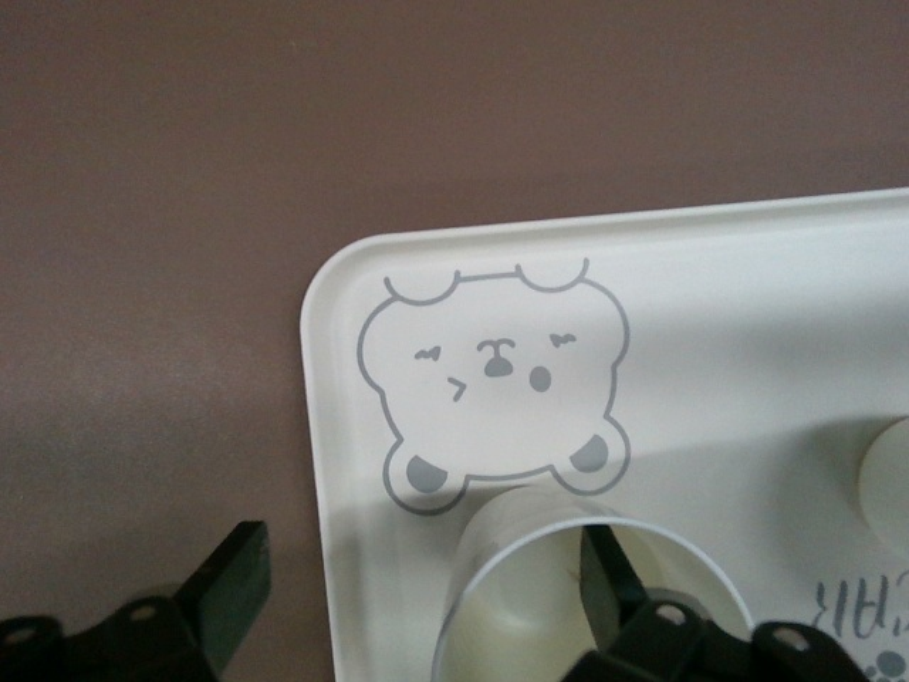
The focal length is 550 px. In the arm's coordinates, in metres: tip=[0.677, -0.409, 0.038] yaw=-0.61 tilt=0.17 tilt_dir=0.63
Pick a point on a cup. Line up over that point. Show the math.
Cup: pixel (516, 621)
Spot straight below the gripper: (425, 523)
Gap right in the picture ~ 0.032 m
Gap up in the picture ~ -0.037 m
Picture right, in the arm's axes = (cos(yaw), sin(yaw)) = (cos(-0.61), sin(-0.61)) = (0.820, -0.573)
Picture up, in the arm's axes = (-sin(yaw), cos(yaw)) = (0.573, 0.820)
Move = gap right * picture right + gap up * picture up = 0.032 * (0.820, -0.573) + (-0.037) * (0.573, 0.820) = (0.005, -0.049) m
Target = tip + move = (0.677, -0.409) + (0.005, -0.049) = (0.682, -0.458) m
Length of the move = sqrt(0.005**2 + (-0.049)**2) = 0.049 m
Lined up to begin with (within 0.02 m)? 0.049 >= 0.02, so no
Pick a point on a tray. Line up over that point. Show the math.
Tray: pixel (692, 368)
Spot straight below the gripper: (425, 523)
Gap right in the picture ~ 0.103 m
Gap up in the picture ~ 0.055 m
Picture right, in the arm's axes = (cos(yaw), sin(yaw)) = (cos(-0.61), sin(-0.61)) = (0.820, -0.573)
Picture up, in the arm's axes = (-sin(yaw), cos(yaw)) = (0.573, 0.820)
Move = gap right * picture right + gap up * picture up = 0.103 * (0.820, -0.573) + 0.055 * (0.573, 0.820) = (0.116, -0.014) m
Target = tip + move = (0.677, -0.409) + (0.116, -0.014) = (0.793, -0.423) m
Length of the move = sqrt(0.116**2 + (-0.014)**2) = 0.117 m
Lined up to begin with (within 0.02 m)? 0.117 >= 0.02, so no
